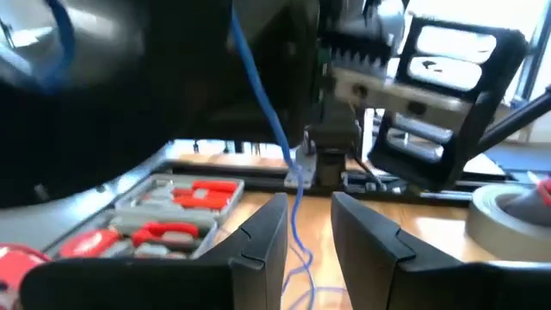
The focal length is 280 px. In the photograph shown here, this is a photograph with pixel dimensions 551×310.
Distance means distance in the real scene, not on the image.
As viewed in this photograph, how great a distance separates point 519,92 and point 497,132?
352.3cm

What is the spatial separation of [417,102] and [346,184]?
449 mm

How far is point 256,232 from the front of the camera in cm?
6.9

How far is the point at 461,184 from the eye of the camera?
521 millimetres

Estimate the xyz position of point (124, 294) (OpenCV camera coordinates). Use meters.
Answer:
(-0.020, 0.018, 0.036)

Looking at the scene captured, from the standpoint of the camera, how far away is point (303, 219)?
0.473 meters

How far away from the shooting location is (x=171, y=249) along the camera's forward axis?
1.268 feet

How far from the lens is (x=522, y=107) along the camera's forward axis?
42.1 cm

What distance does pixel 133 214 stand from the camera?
46.0 centimetres

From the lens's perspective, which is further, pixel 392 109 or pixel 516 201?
pixel 516 201

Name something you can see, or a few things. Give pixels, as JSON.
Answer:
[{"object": "thin blue cord", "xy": [269, 112]}]

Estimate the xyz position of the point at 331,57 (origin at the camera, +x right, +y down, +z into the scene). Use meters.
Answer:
(0.022, -0.041, 0.114)

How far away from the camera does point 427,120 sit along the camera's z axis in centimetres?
9.7

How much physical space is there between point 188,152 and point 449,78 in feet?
2.359

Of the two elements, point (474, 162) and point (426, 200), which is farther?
point (474, 162)

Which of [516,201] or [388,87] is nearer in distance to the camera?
[388,87]

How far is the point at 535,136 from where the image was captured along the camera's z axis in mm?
2820

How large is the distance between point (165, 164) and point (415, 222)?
537 mm
